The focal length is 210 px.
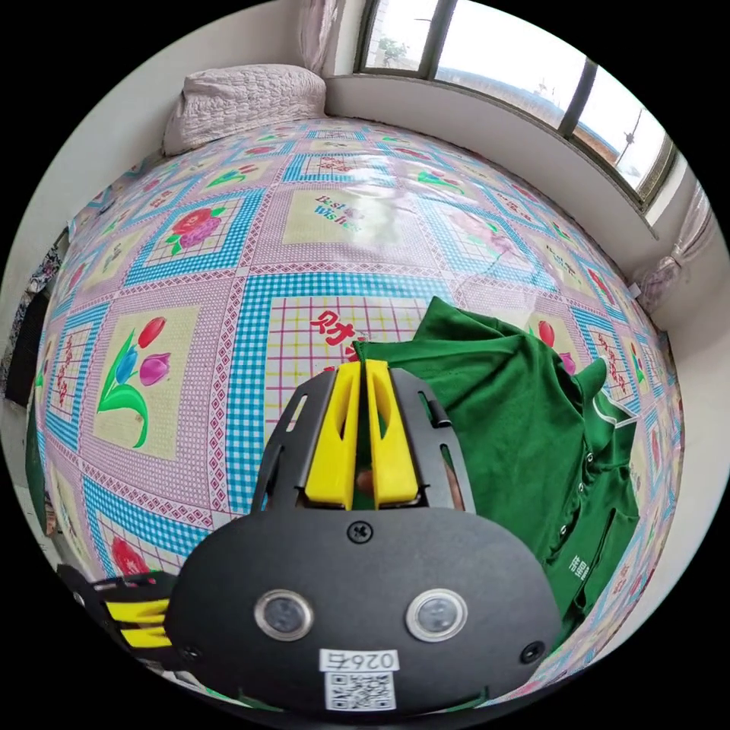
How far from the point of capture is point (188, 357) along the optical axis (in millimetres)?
185

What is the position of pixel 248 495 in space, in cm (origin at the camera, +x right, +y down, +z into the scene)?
(-10.2, 10.6, 14.9)

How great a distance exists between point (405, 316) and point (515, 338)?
13.2cm

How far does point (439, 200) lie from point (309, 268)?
359 mm

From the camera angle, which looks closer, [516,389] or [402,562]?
[402,562]

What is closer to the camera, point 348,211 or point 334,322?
point 334,322

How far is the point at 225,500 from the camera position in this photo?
143 millimetres

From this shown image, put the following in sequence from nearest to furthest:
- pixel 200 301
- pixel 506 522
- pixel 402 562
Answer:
pixel 402 562 → pixel 506 522 → pixel 200 301

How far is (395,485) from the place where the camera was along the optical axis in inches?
2.46

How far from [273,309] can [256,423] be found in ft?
0.40

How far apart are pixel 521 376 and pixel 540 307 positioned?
181 mm

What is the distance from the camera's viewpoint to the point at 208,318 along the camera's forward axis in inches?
8.06

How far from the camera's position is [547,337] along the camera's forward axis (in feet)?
0.85

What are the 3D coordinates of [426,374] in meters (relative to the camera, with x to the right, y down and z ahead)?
(0.055, 0.003, 0.195)

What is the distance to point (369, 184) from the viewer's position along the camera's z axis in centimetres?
35.6

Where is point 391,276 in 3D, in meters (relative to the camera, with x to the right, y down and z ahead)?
(0.031, -0.119, 0.254)

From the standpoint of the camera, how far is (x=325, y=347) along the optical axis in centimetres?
20.9

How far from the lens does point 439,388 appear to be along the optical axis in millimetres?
185

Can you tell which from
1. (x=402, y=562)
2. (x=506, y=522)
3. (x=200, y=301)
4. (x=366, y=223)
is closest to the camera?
(x=402, y=562)

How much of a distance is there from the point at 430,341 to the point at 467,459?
4.74 inches

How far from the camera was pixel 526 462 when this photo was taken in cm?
18.0

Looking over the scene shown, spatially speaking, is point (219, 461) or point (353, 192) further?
point (353, 192)

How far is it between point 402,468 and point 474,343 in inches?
7.38
